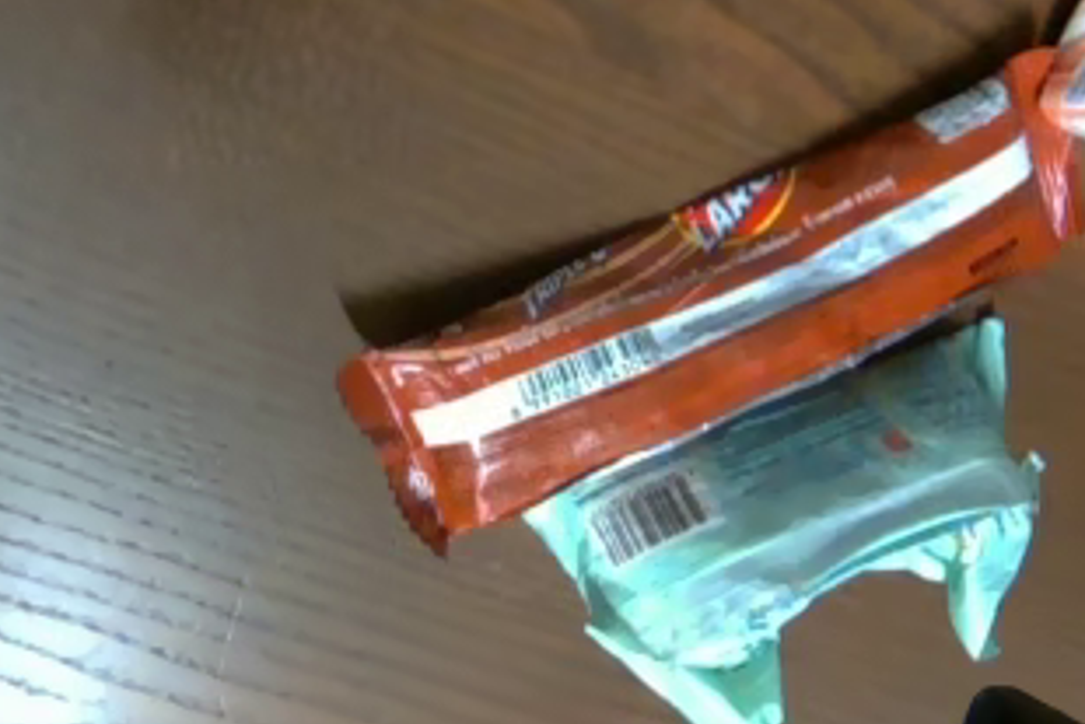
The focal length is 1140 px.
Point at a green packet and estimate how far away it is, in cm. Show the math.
Location: (789, 505)
Edges: (612, 652), (1040, 470)
Size in pixels = √((1040 − 612)² + (652 − 470)²) = 465 px
Real size ≈ 10.3 cm
Distance = focal length × real size / size in pixels = 1140 × 10.3 / 465 = 25.3 cm
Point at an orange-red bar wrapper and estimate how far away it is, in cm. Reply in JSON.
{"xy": [722, 292], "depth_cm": 24.3}
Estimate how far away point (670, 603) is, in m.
0.242
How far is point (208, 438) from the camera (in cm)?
25.0
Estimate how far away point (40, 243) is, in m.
0.229
